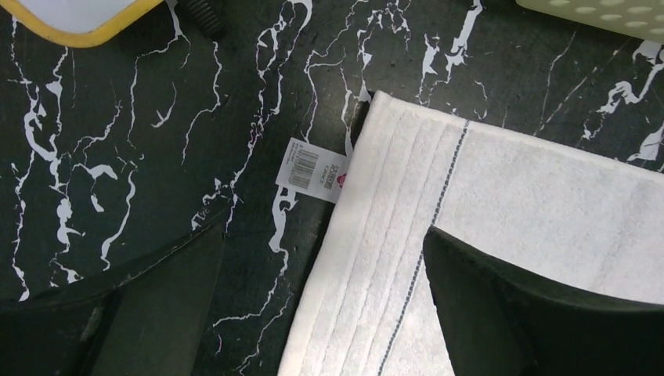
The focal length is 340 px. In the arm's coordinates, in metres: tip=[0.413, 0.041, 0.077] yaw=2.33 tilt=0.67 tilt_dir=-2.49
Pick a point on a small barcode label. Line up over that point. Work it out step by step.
Small barcode label: at (303, 168)
Where the gripper would land: (315, 201)
Offset right in the picture: about -0.008 m
Offset up in the picture: about 0.021 m
Picture right, in the arm's axes = (cos(yaw), sin(yaw)) = (cos(2.33), sin(2.33)) = (-0.688, 0.725)
Picture up, in the arm's axes = (-sin(yaw), cos(yaw)) = (-0.725, -0.688)
Move = offset right * picture right + offset up * picture up = -0.008 * (-0.688, 0.725) + 0.021 * (-0.725, -0.688) = (-0.010, -0.020) m
New position = tip + move = (0.413, 0.041) + (-0.010, -0.020) = (0.403, 0.021) m
Length of the move = sqrt((-0.010)^2 + (-0.020)^2) = 0.022 m
Lined up already (within 0.02 m)? 0.022 >= 0.02, so no
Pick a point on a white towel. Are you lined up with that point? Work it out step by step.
White towel: at (557, 207)
Where the gripper would land: (315, 201)
Offset right in the picture: about 0.158 m
Offset up in the picture: about -0.008 m
Picture right, in the arm's axes = (cos(yaw), sin(yaw)) = (cos(2.33), sin(2.33)) = (-0.688, 0.725)
Picture up, in the arm's axes = (-sin(yaw), cos(yaw)) = (-0.725, -0.688)
Move = offset right * picture right + offset up * picture up = 0.158 * (-0.688, 0.725) + (-0.008) * (-0.725, -0.688) = (-0.103, 0.120) m
New position = tip + move = (0.413, 0.041) + (-0.103, 0.120) = (0.310, 0.161) m
Length of the move = sqrt((-0.103)^2 + 0.120^2) = 0.158 m
Lined up (within 0.02 m)? 0.158 >= 0.02, so no
